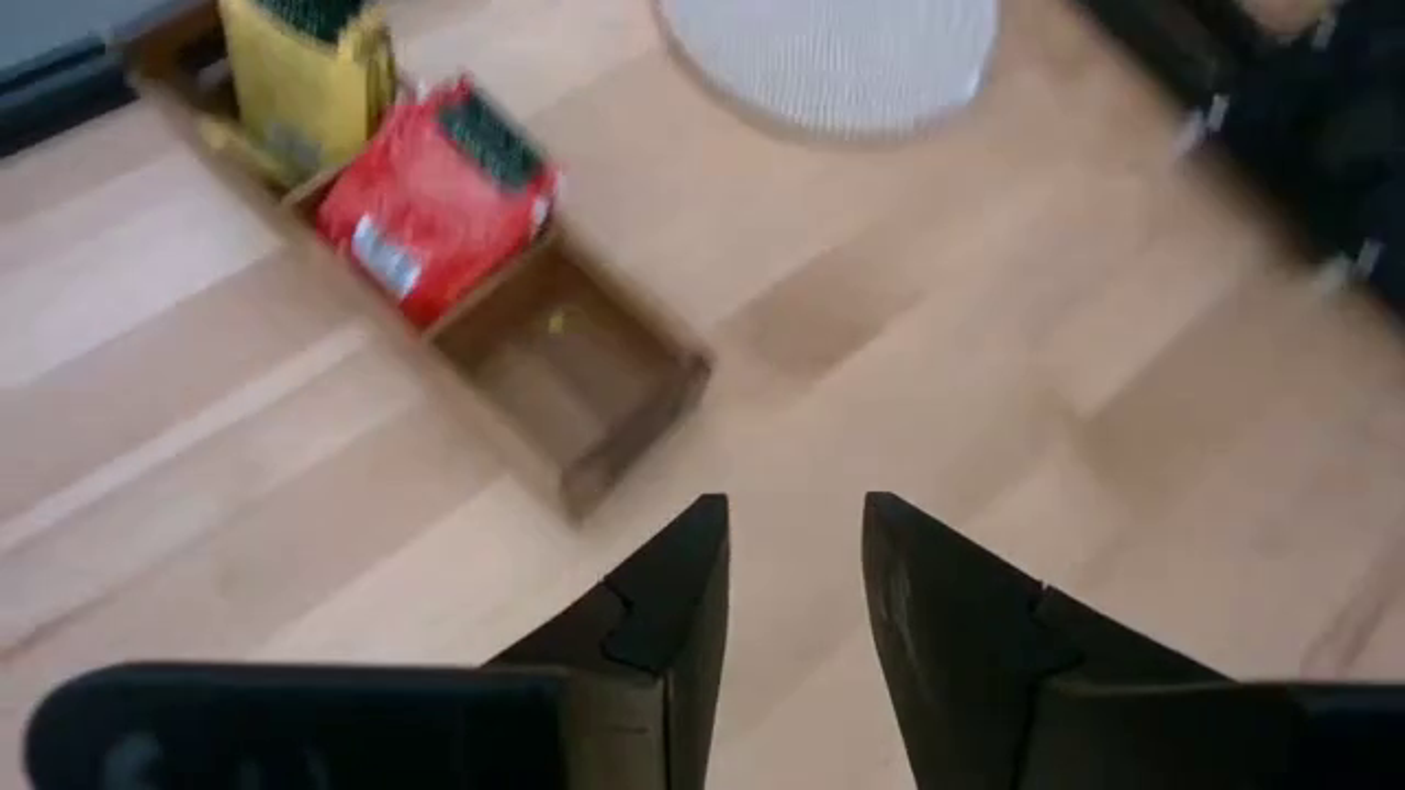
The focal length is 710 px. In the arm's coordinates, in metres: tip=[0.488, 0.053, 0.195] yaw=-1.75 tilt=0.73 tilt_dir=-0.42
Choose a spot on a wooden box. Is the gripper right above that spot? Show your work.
Wooden box: pixel (582, 369)
Going straight down, the gripper lands at: (634, 612)
Gap right in the picture ~ -0.027 m
Gap up in the picture ~ 0.099 m
Picture right, in the arm's axes = (cos(yaw), sin(yaw)) = (cos(-1.75), sin(-1.75)) = (-0.178, -0.984)
Picture up, in the arm's axes = (-sin(yaw), cos(yaw)) = (0.984, -0.178)
Move = gap right * picture right + gap up * picture up = -0.027 * (-0.178, -0.984) + 0.099 * (0.984, -0.178) = (0.102, 0.009) m
New position = tip + move = (0.488, 0.053) + (0.102, 0.009) = (0.590, 0.062) m
Distance to move = sqrt(0.102**2 + 0.009**2) = 0.102 m
Lined up (within 0.02 m)? 0.102 >= 0.02, so no
